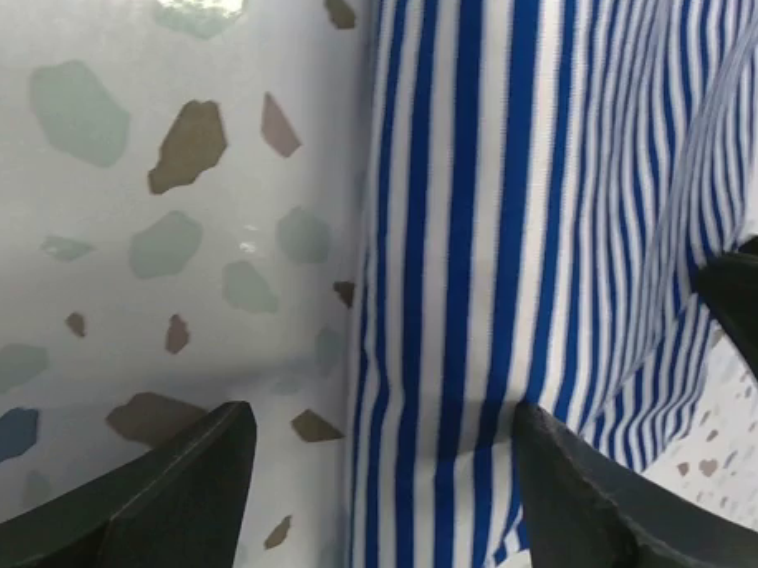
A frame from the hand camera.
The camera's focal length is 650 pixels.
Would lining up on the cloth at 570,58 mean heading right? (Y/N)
Y.
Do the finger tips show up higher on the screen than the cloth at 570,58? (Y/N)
N.
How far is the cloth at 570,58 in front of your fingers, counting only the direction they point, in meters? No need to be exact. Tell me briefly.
Approximately 0.04 metres.
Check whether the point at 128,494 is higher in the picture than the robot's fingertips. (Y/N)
N.
